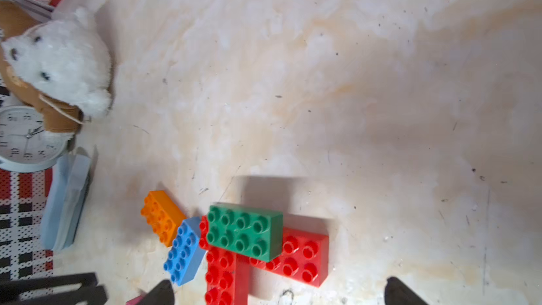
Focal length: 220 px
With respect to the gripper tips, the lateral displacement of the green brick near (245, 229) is 2.4 centimeters to the left.
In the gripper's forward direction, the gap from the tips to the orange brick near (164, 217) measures 14.2 centimeters.
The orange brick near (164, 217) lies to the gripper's left.
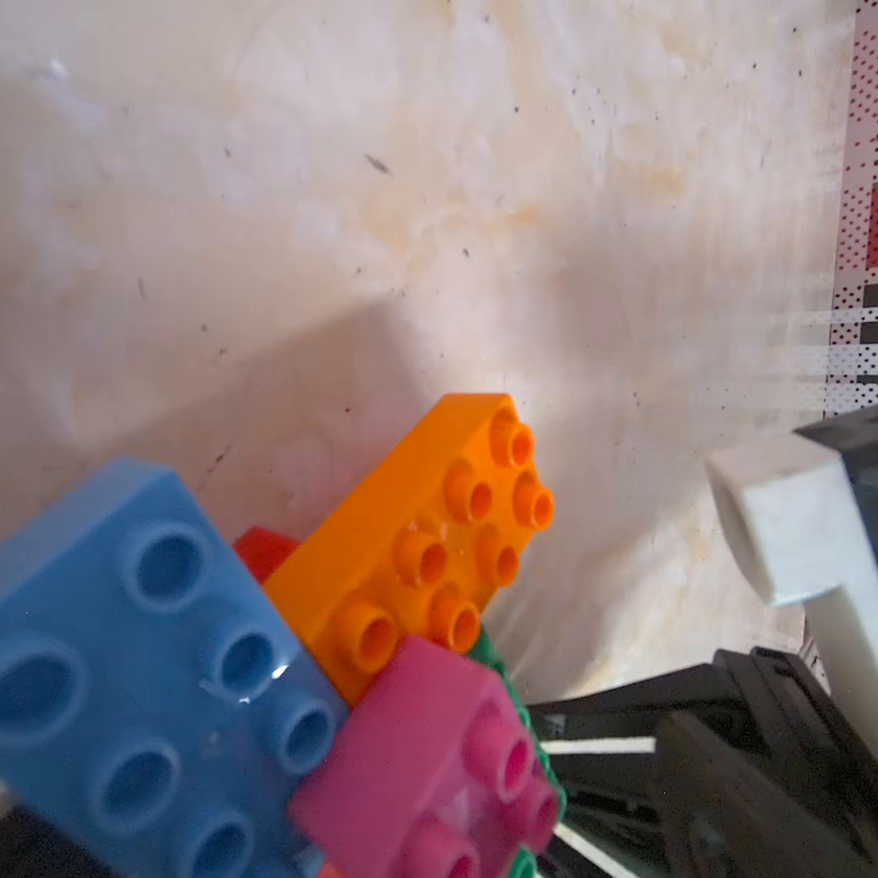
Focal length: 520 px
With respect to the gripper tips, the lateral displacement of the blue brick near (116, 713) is 3.3 centimeters to the left.
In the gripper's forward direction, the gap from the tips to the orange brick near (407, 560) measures 0.8 centimeters.
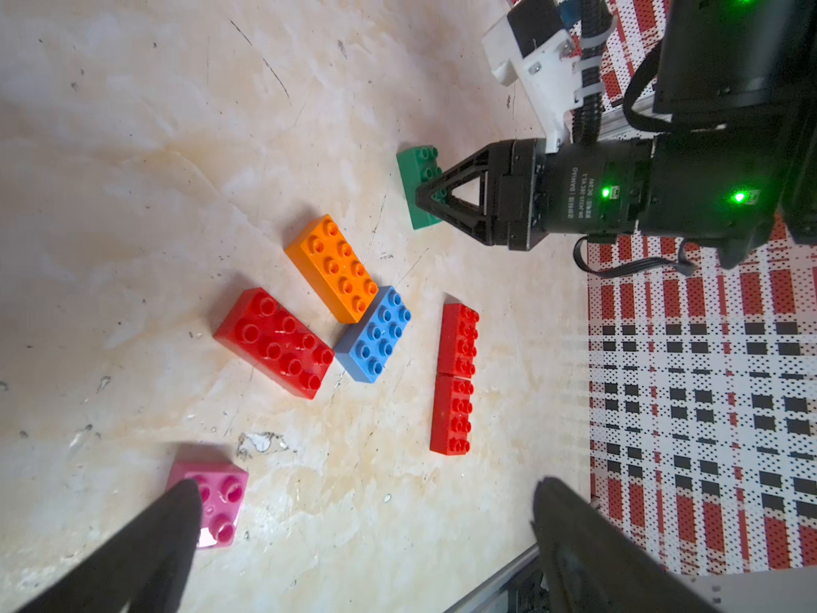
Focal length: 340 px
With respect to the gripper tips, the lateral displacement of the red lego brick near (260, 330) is 5.5 centimeters to the left.
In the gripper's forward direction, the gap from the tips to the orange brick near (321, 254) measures 14.2 centimeters.
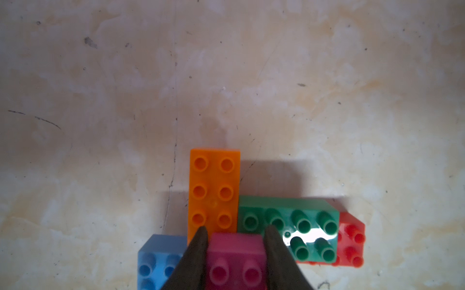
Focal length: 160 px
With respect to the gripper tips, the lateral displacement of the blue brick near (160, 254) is 4.8 centimeters to the left.
